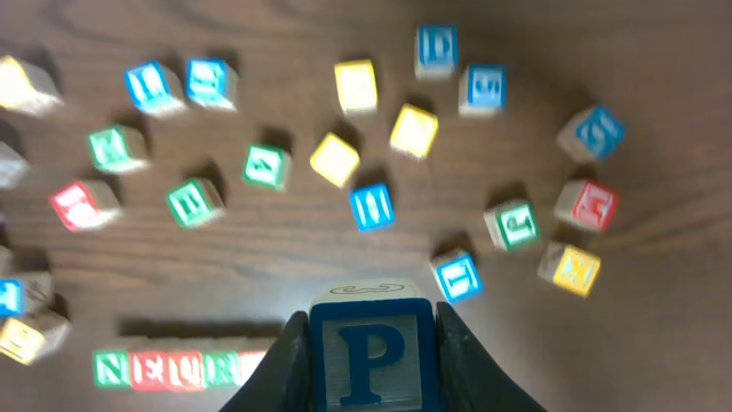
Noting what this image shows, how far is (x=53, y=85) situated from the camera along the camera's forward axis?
32.7 centimetres

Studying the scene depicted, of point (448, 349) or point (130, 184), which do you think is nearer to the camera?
point (448, 349)

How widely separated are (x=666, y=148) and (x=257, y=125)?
0.36m

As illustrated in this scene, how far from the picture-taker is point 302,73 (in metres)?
0.33

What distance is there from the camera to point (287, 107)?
0.33m

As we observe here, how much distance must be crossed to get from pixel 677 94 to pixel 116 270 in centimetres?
52.0

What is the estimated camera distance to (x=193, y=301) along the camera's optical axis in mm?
332

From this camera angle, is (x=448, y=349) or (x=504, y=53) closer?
(x=448, y=349)

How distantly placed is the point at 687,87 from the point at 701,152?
0.06 m

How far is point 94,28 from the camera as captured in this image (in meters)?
0.33

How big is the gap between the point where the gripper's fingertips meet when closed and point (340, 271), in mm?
236

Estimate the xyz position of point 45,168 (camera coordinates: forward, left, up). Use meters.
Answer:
(0.332, 0.287, 0.032)

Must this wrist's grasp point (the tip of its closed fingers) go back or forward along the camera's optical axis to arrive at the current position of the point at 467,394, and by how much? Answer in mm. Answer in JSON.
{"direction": "back", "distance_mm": 33}

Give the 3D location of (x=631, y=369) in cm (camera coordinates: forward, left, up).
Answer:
(32.4, -23.8, -14.5)

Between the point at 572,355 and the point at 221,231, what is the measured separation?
0.33 m

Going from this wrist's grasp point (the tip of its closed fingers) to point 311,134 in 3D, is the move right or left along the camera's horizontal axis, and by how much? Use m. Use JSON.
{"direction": "left", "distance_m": 0.044}

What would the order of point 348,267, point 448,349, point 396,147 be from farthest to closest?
point 348,267 > point 396,147 > point 448,349

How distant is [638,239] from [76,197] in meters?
0.48

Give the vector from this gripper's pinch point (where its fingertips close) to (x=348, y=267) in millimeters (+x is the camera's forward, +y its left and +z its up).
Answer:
(234, 12, -21)

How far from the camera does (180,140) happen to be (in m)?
0.33

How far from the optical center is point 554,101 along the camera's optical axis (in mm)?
321

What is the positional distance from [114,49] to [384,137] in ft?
0.83

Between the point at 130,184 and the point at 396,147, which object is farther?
the point at 130,184

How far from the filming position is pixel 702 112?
1.044ft

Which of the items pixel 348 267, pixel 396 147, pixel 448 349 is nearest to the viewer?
pixel 448 349

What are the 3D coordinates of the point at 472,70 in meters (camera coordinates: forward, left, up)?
(0.293, -0.087, 0.106)

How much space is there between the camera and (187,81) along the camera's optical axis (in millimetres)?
298
